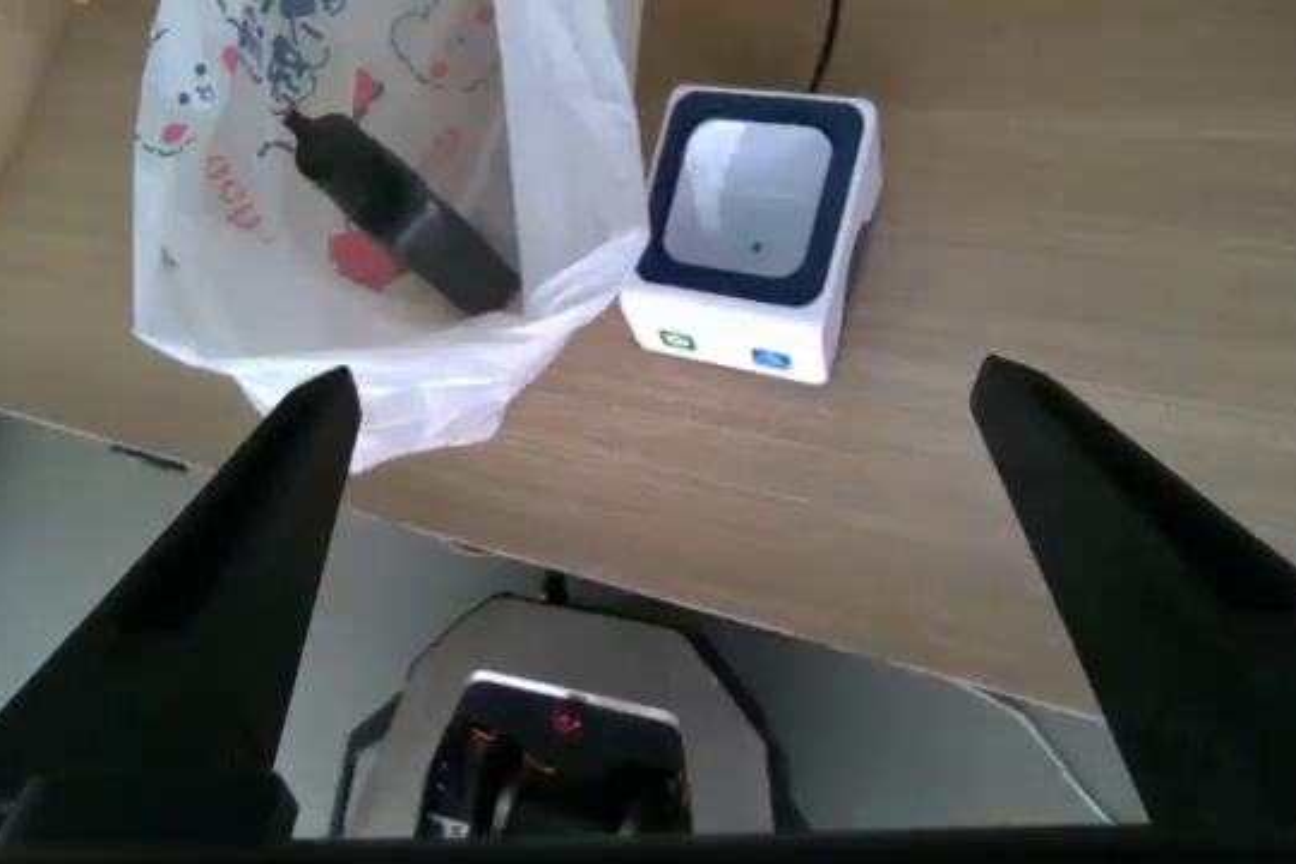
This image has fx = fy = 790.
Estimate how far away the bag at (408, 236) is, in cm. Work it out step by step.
Actual size ~ 19.9 cm
Edge pixels: (135, 236), (644, 236)
Size in pixels = 644 - 135 = 509 px
Distance = focal length * actual size / size in pixels = 790 * 19.9 / 509 = 30.9 cm
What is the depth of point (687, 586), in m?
0.369
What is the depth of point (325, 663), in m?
1.228
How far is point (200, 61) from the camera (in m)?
0.314
